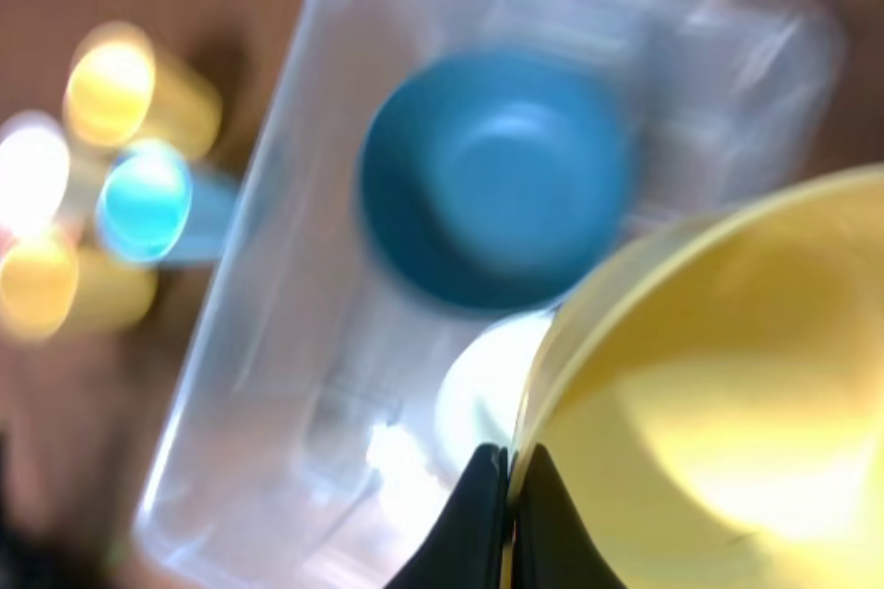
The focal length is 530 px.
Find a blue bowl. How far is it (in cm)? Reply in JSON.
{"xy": [495, 170], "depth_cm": 37.1}
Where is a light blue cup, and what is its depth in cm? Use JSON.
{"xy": [167, 202], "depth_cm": 40.4}
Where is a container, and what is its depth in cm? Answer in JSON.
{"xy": [305, 473], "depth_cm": 44.0}
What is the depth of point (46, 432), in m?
0.502
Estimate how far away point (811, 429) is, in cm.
14.1
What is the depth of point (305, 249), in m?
0.445
